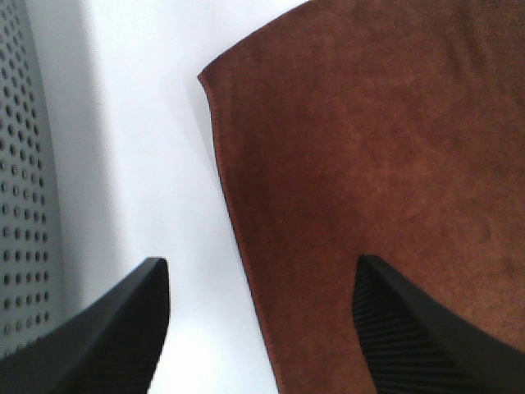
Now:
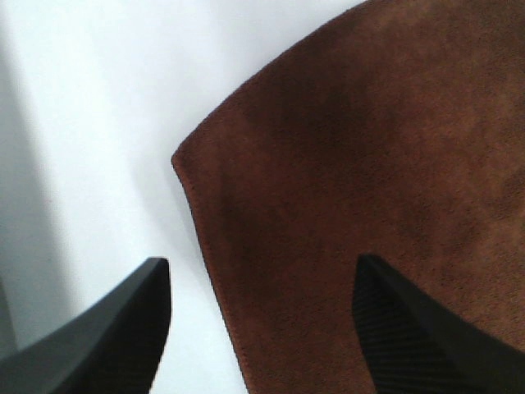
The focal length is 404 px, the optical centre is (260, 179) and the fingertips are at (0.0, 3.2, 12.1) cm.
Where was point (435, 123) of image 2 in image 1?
[386, 77]
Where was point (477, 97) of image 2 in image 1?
[414, 62]
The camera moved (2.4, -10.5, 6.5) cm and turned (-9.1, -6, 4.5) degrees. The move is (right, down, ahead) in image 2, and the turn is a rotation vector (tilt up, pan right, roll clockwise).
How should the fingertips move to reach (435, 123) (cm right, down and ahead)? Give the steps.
Match in image 1: (386, 77)
Lens distortion: small
Without the rotation = (386, 77) rotated by (9.1, 6, -4.5) degrees = (431, -13)
Parallax in y = -13 - 123 = -136 px
Pixels from centre = -13 - 179 = -192 px
Depth = (focal length · move down - pixels from centre · move ahead) / parallax = (404 · (-10.5) - (-192) · 6.5) / (-136) = (-4242 - (-1248)) / (-136) = -2994 / (-136) = 22.0 cm
Right of the camera = (x - centre x) · depth / focal length = (435 - 260) · 22.0 / 404 = 9.5 cm
Down from the camera = (y - centre y) · depth / focal length = (123 - 179) · 22.0 / 404 = -3.0 cm
Offset = (right, down, depth) - fingertips = (9.5, -3.0, 22.0) - (0.0, 3.2, 12.1) = (9.5, -6.2, 9.9) cm
Would the fingertips close on that exact spot? no
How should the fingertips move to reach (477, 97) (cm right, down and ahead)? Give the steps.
Match in image 1: (414, 62)
Lens distortion: small
Without the rotation = (414, 62) rotated by (9.1, 6, -4.5) degrees = (463, -35)
Parallax in y = -35 - 97 = -132 px
Pixels from centre = -35 - 179 = -214 px
Depth = (focal length · move down - pixels from centre · move ahead) / parallax = (404 · (-10.5) - (-214) · 6.5) / (-132) = (-4242 - (-1391)) / (-132) = -2851 / (-132) = 21.6 cm
Right of the camera ≈ 11.4 cm
Down from the camera ≈ -4.3 cm
Offset = (right, down, depth) - fingertips = (11.4, -4.3, 21.6) - (0.0, 3.2, 12.1) = (11.4, -7.5, 9.5) cm
Would the fingertips close on that exact spot? no
